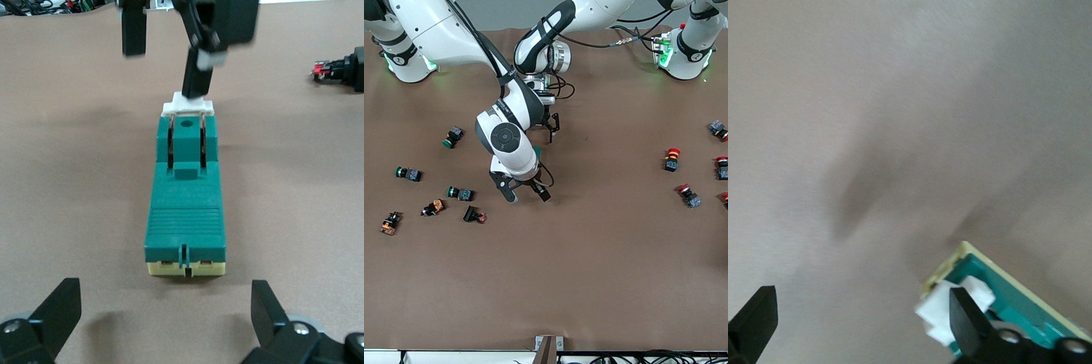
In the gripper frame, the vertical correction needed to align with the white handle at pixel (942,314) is 1 cm down.
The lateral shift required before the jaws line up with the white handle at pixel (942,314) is 4 cm to the right.
